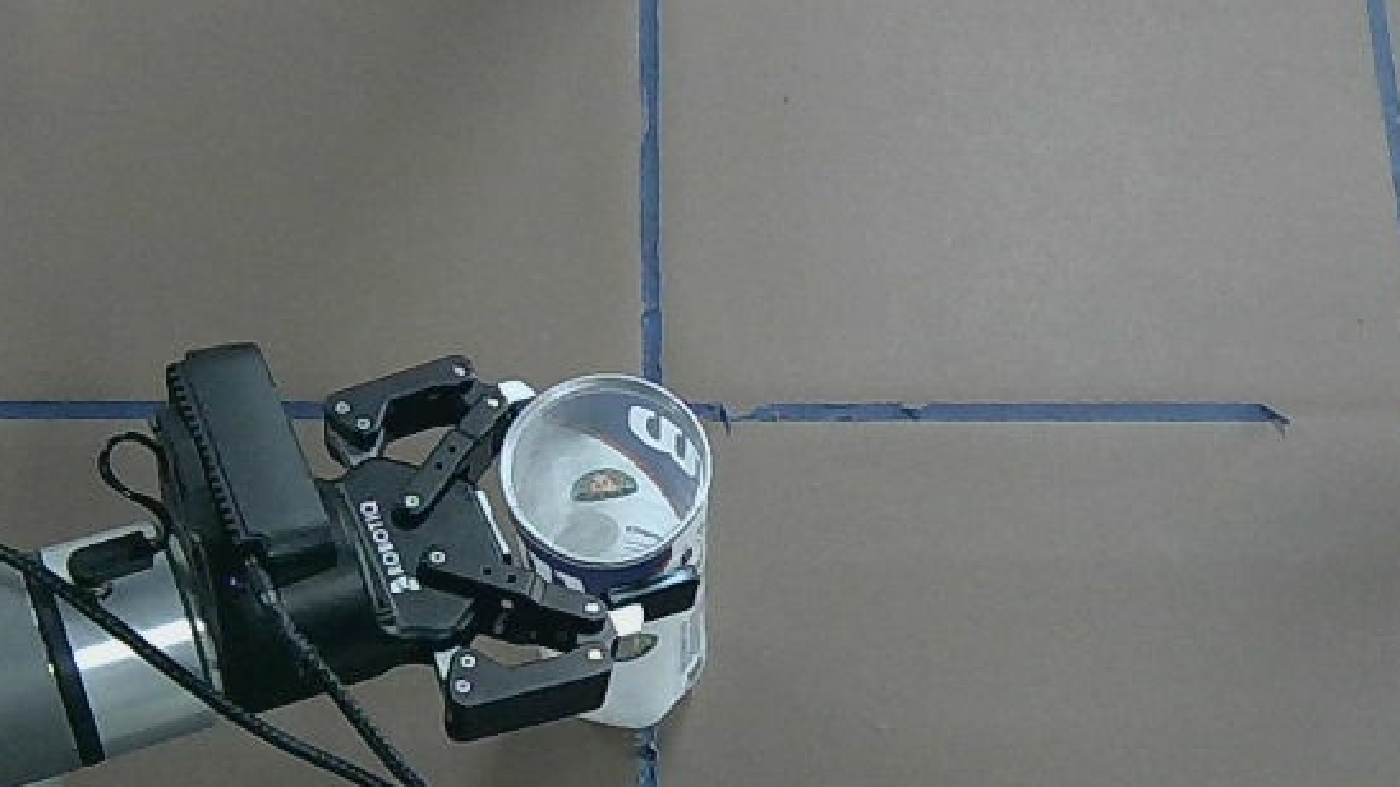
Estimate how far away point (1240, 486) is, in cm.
88.7
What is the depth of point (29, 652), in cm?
57.0
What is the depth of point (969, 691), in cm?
85.0
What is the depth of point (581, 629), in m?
0.637
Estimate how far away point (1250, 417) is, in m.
0.898
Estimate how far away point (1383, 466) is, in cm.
89.1
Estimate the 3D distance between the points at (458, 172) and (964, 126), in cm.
27.2
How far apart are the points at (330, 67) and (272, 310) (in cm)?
15.4
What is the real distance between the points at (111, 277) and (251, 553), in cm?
45.1
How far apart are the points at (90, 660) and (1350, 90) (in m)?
0.745
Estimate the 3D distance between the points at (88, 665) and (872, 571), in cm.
40.7
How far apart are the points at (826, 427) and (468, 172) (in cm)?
23.8
